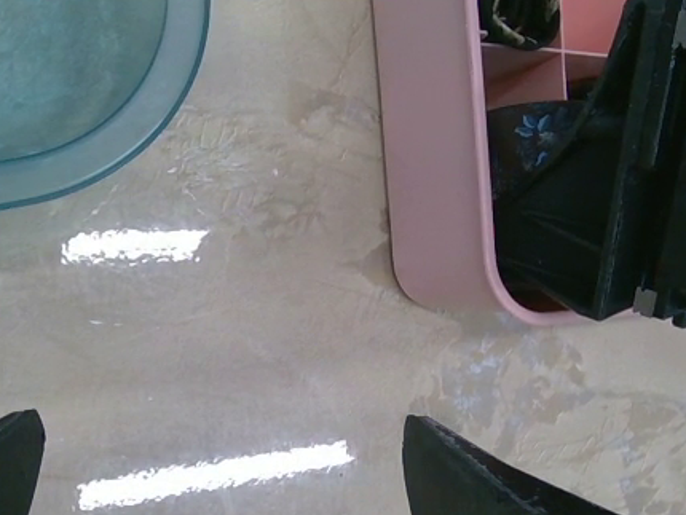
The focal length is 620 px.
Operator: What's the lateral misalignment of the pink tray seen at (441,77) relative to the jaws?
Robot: right by 0.087 m
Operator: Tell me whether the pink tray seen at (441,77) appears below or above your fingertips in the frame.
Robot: above
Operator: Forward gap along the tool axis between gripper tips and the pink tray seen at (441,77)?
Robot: 0.167 m
